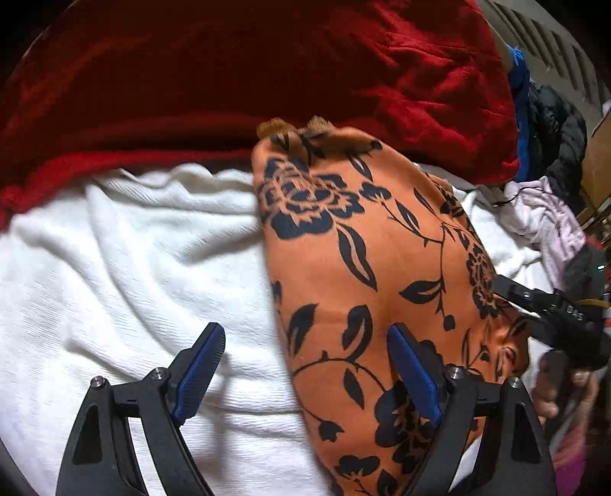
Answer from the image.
Looking at this photo, what's the depth of the point at (424, 287)?
(a) 6.1cm
(b) 24.9cm
(c) 3.0cm
(d) 12.3cm
-> (d) 12.3cm
What's the camera's distance to the point at (123, 148)?
(a) 16.4cm
(b) 8.3cm
-> (a) 16.4cm
how far away is the point at (157, 146) from the camera in this shot
(a) 9.7cm
(b) 5.2cm
(c) 18.0cm
-> (c) 18.0cm
